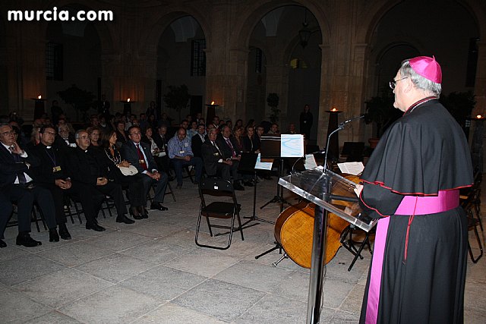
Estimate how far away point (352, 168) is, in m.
5.07
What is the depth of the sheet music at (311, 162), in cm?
568.0
